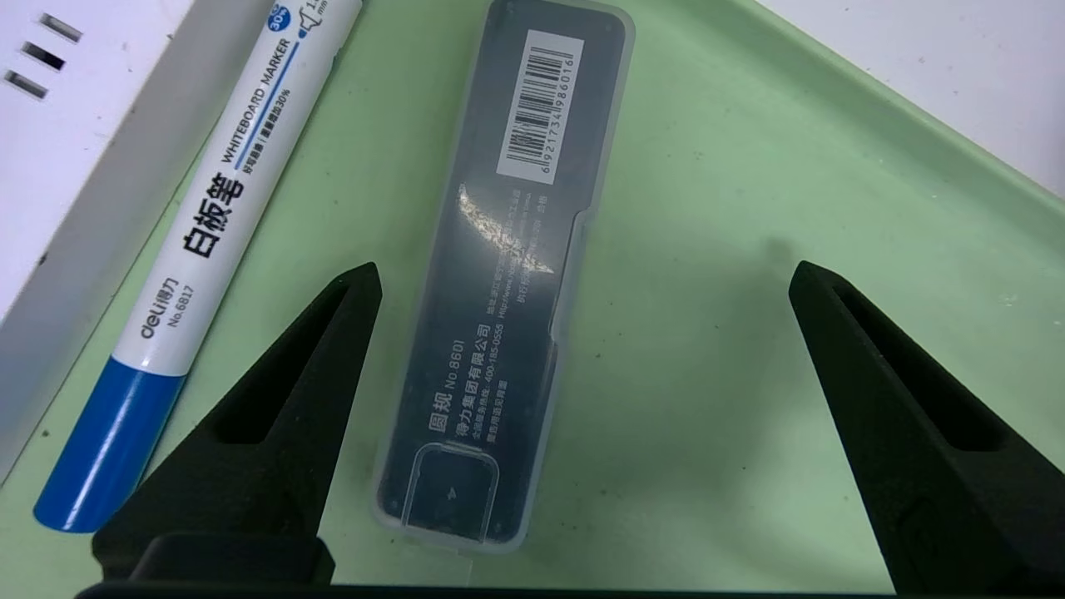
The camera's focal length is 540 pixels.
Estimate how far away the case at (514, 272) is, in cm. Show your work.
Real size ~ 3.4 cm
Opposite edges: (430, 253), (574, 286)
Size in the image = sqrt((574 - 430)**2 + (286 - 253)**2) = 148 px
Distance = focal length * real size / size in the image = 540 * 3.4 / 148 = 12.4 cm
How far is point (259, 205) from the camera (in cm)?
12.9
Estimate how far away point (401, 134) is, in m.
0.139
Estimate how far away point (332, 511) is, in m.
0.130
